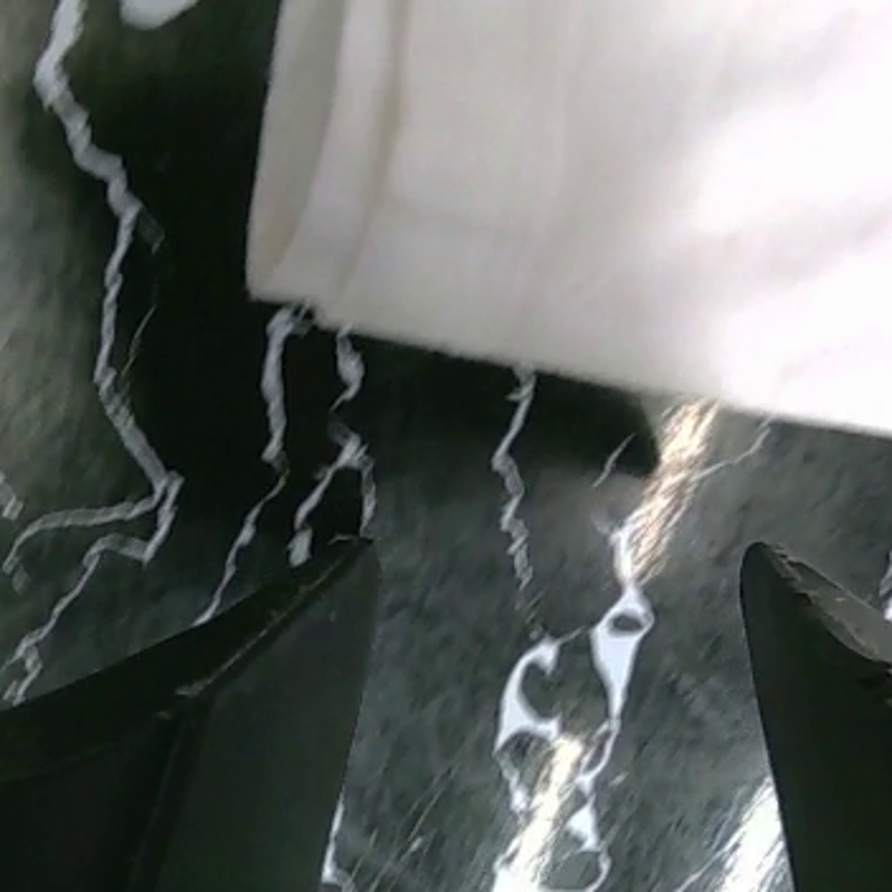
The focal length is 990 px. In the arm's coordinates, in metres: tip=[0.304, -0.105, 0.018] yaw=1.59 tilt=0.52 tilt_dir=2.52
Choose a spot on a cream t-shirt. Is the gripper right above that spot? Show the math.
Cream t-shirt: at (814, 133)
Going straight down, the gripper lands at: (527, 533)
Offset right in the image ≈ 0.041 m
Offset up in the image ≈ 0.062 m
Image right, in the arm's axes = (cos(yaw), sin(yaw)) = (cos(1.59), sin(1.59)) = (-0.019, 1.000)
Image up, in the arm's axes = (-sin(yaw), cos(yaw)) = (-1.000, -0.019)
Move = offset right * image right + offset up * image up = 0.041 * (-0.019, 1.000) + 0.062 * (-1.000, -0.019) = (-0.063, 0.040) m
Target = tip + move = (0.304, -0.105) + (-0.063, 0.040) = (0.241, -0.065) m
Distance to move = sqrt((-0.063)^2 + 0.040^2) = 0.075 m
Lined up (within 0.02 m)? 0.075 >= 0.02, so no
